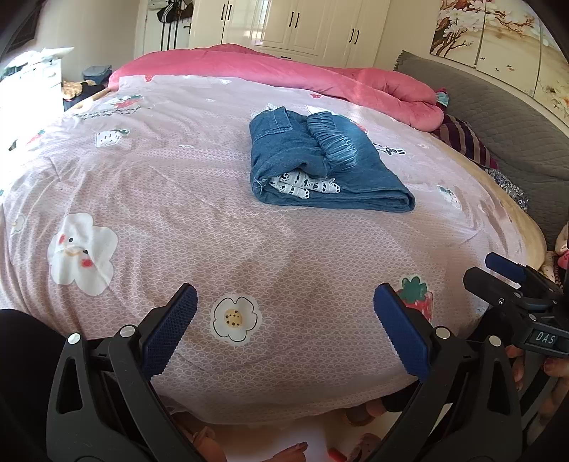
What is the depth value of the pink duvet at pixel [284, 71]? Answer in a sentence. It's roughly 62.5 centimeters from the lens.
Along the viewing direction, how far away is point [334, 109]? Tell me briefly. Approximately 53.7 centimeters.
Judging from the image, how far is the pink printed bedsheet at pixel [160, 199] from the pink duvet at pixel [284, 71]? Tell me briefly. Around 69.0 centimeters.
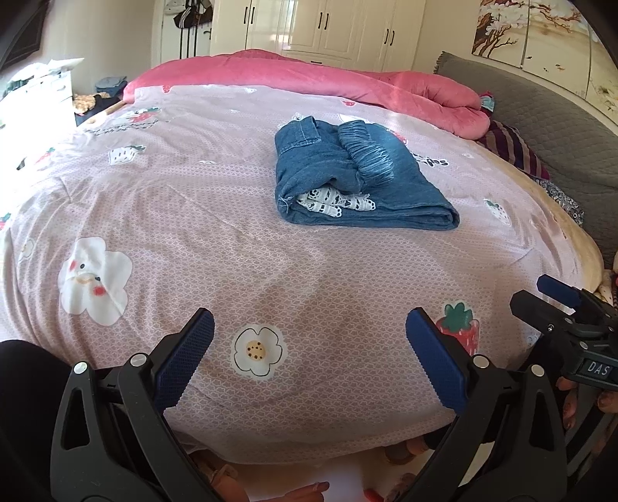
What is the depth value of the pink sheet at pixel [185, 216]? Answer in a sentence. It's roughly 19.3 centimeters from the lens.
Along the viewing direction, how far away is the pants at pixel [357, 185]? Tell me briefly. Approximately 20.1 centimeters.
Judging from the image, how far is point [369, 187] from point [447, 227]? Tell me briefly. Around 10.2 centimeters.
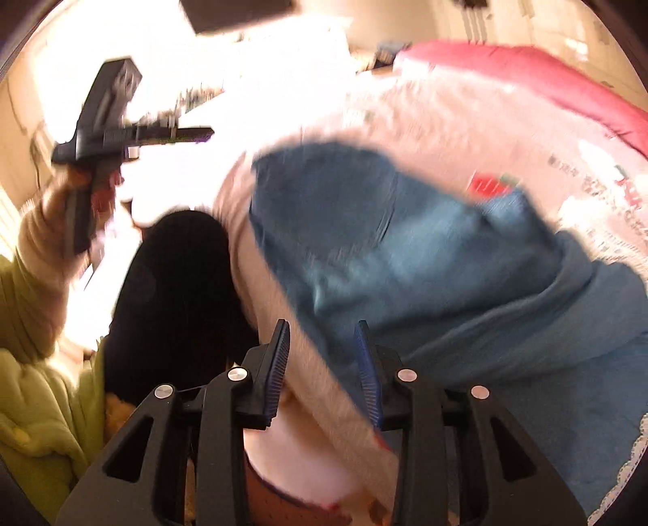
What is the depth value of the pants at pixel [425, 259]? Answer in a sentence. It's roughly 15.2 centimeters from the lens.
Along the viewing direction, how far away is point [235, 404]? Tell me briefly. Approximately 6.4 centimeters.
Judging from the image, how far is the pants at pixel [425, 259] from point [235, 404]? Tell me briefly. Around 13.7 centimeters.
